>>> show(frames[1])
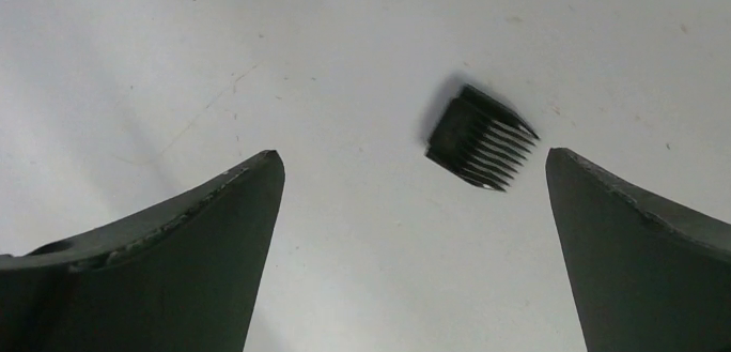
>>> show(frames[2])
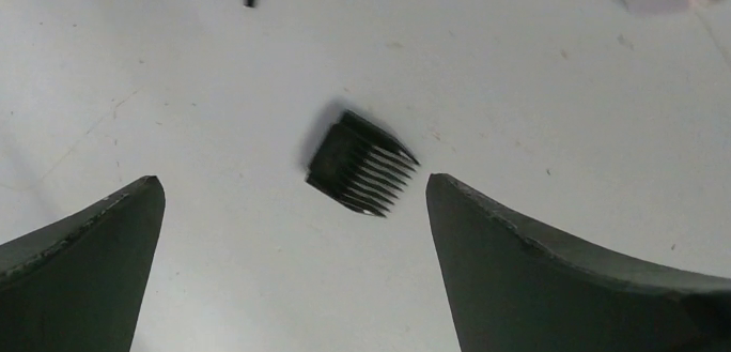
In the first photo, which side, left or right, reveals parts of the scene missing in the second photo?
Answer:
left
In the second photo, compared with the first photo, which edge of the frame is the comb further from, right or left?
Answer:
right
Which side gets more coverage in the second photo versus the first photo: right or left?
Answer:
right
